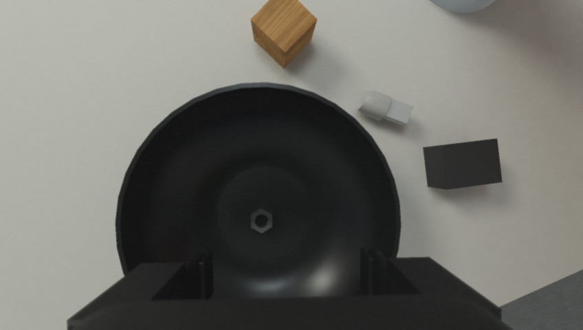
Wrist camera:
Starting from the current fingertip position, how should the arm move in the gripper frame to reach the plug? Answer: Measured from the fingertips in the gripper frame, the plug lies 2.9 inches right, 3.8 inches up and 2.6 inches forward.
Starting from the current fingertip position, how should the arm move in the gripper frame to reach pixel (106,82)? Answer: Measured from the fingertips in the gripper frame, pixel (106,82) lies 5.5 inches left, 4.6 inches up and 3.0 inches forward.
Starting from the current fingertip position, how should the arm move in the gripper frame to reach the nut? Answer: Measured from the fingertips in the gripper frame, the nut lies 0.8 inches left, 0.2 inches up and 2.6 inches forward.
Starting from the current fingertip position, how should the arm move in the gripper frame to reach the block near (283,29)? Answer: Measured from the fingertips in the gripper frame, the block near (283,29) lies 0.1 inches left, 5.8 inches up and 2.0 inches forward.
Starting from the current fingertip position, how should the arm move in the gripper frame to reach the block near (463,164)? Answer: Measured from the fingertips in the gripper frame, the block near (463,164) lies 5.1 inches right, 2.1 inches up and 2.3 inches forward.
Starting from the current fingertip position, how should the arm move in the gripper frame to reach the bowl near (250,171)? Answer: Measured from the fingertips in the gripper frame, the bowl lies 1.1 inches left, 1.8 inches up and 2.9 inches forward.
